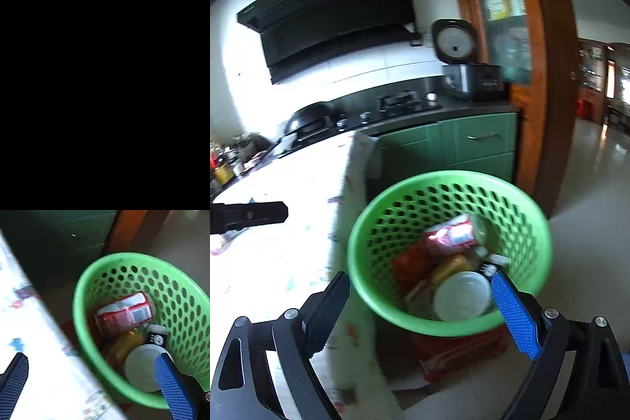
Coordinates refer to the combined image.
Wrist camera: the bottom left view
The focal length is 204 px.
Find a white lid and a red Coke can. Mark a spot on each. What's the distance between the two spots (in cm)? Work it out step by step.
White lid: pixel (140, 367), depth ≈ 37.5 cm
Red Coke can: pixel (123, 314), depth ≈ 37.8 cm
Difference in the image plane ≈ 10.9 cm
Depth difference = 37.8 − 37.5 = 0.3 cm
Distance = √(difference in the image plane² + depth difference²) = √(10.9² + 0.3²) = 10.9 cm
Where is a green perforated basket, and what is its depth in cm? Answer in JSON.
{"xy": [196, 301], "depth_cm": 36.3}
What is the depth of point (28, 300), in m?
0.231
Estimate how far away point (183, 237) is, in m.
2.246
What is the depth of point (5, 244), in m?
0.278
